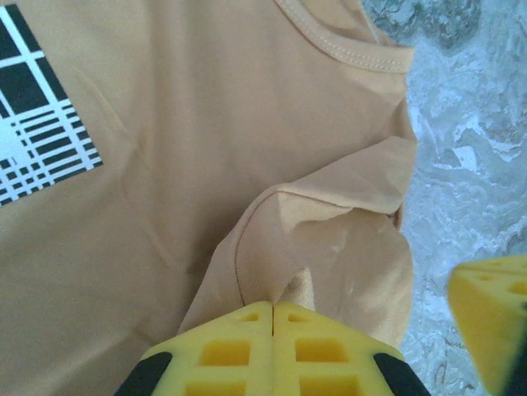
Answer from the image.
Between pixel column 511, row 380 and the t-shirt @ column 206, row 165, the nearer to the camera turns out to be pixel column 511, row 380.
From the viewpoint of this photo, the stitched neckband @ column 346, row 45 is 17.9 centimetres away.
In the real scene, the t-shirt @ column 206, row 165 and the stitched neckband @ column 346, row 45 are separated by 10.9 centimetres, point to point.
